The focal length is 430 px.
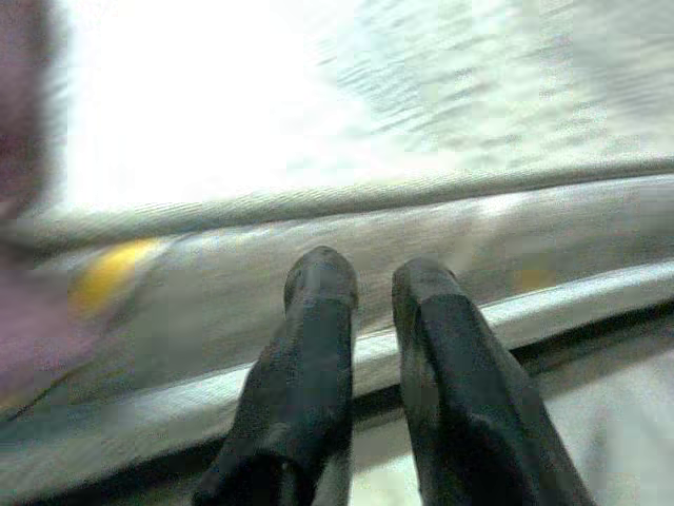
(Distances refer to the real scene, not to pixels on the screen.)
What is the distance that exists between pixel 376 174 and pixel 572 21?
21.3 centimetres

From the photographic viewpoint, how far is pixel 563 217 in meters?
0.184

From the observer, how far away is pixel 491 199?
0.555 feet

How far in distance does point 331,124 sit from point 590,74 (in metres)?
0.171

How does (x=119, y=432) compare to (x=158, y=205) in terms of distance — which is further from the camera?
(x=119, y=432)

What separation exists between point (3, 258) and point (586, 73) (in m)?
0.279

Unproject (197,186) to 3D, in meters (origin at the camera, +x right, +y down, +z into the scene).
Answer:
(-0.044, -0.020, 0.134)

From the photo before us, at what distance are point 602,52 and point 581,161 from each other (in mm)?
114

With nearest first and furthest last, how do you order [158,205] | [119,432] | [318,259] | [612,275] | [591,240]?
[318,259]
[158,205]
[119,432]
[591,240]
[612,275]

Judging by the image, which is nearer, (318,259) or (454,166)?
(318,259)

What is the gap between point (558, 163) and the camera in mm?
190

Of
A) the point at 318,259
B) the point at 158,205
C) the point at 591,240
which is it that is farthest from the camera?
the point at 591,240

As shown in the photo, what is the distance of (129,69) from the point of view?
0.153 m

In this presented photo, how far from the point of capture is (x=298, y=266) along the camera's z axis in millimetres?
109

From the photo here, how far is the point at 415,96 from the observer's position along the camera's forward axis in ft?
0.619

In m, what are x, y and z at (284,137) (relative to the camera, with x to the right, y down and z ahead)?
(-0.019, -0.041, 0.155)

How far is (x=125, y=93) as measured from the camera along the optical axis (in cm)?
14.7

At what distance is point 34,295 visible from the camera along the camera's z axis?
0.108 meters

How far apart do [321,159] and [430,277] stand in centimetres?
8.2

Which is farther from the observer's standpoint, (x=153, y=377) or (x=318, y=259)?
(x=153, y=377)

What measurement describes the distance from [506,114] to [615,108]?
0.249 ft

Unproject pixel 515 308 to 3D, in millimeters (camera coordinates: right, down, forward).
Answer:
(84, 28, 203)

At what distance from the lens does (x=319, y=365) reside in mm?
60
